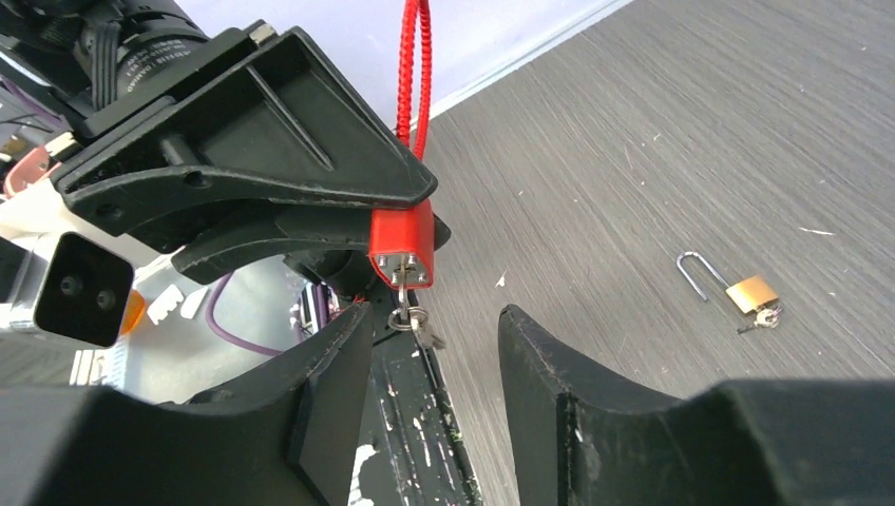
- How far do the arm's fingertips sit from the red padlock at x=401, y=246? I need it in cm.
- 2.4 centimetres
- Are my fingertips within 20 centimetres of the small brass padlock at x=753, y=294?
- No
